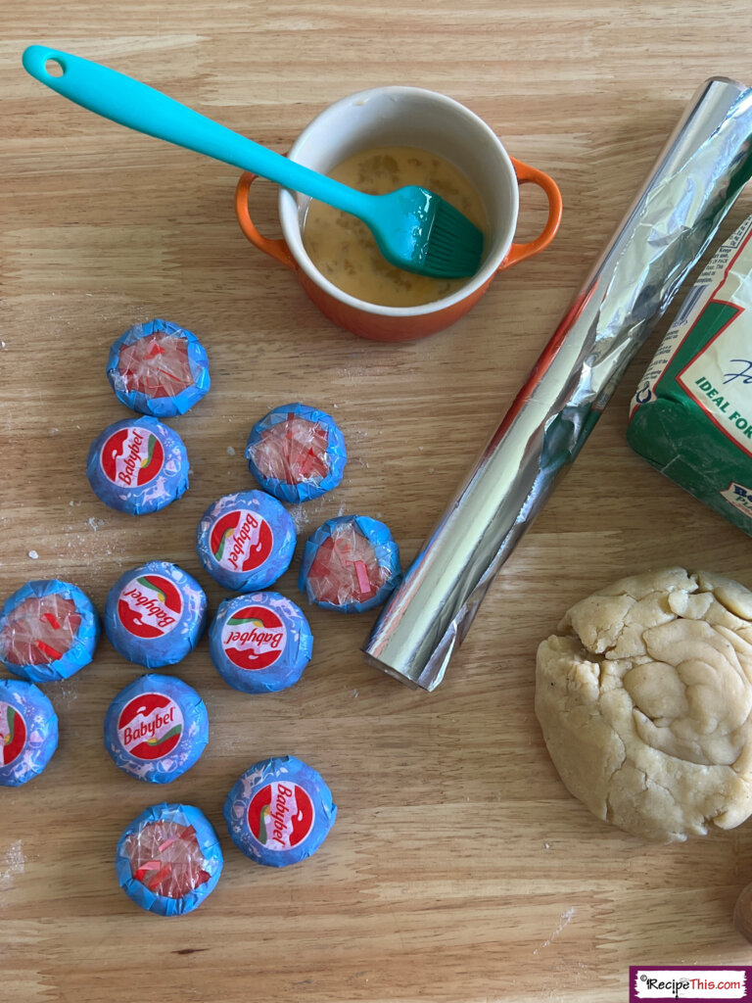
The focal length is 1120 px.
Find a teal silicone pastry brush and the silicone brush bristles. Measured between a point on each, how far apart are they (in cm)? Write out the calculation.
Teal silicone pastry brush: pixel (164, 118), depth ~ 41.0 cm
Silicone brush bristles: pixel (452, 244), depth ~ 45.8 cm
Gap in the image plane ~ 11.4 cm
Depth gap = 45.8 - 41.0 = 4.8 cm
Distance = sqrt(gap in the image plane**2 + depth gap**2) = sqrt(11.4**2 + 4.8**2) = 12.4 cm
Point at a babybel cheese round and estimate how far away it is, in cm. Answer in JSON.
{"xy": [168, 859], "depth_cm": 45.8}
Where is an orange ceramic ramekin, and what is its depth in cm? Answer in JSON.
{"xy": [434, 137], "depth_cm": 46.5}
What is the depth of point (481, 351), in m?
0.492
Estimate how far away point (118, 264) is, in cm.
49.5
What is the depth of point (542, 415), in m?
0.460
